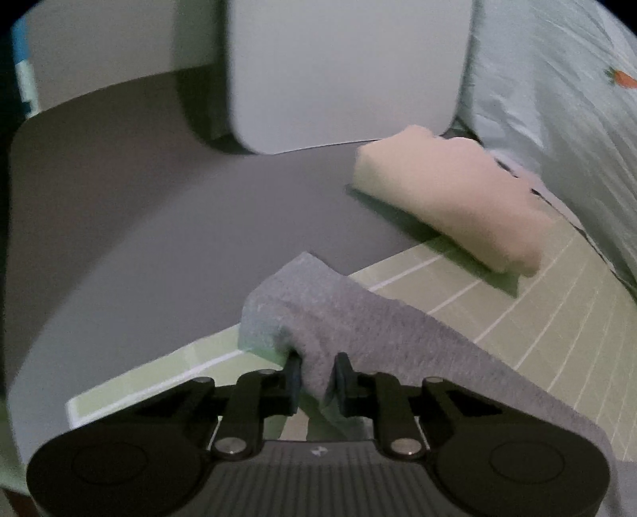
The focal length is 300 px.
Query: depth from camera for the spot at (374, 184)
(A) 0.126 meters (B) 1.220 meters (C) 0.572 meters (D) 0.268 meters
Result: D
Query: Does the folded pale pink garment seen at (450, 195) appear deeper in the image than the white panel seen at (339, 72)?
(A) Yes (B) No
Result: B
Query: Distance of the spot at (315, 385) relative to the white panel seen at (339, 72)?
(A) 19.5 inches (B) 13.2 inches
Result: B
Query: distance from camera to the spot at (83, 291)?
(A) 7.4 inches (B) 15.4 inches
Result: A
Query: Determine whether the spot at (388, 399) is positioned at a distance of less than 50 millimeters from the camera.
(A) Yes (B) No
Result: B
